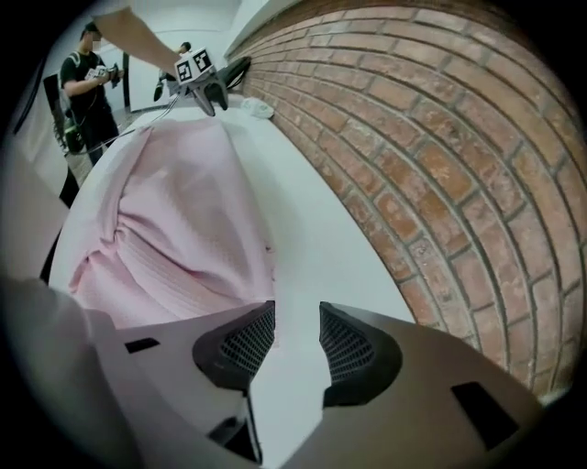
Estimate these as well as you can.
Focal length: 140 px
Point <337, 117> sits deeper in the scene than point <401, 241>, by 5 cm.
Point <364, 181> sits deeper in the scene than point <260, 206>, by 7 cm.
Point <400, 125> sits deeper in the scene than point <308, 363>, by 6 cm.
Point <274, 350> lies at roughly 12 cm from the camera.
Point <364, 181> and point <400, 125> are 14 cm apart.
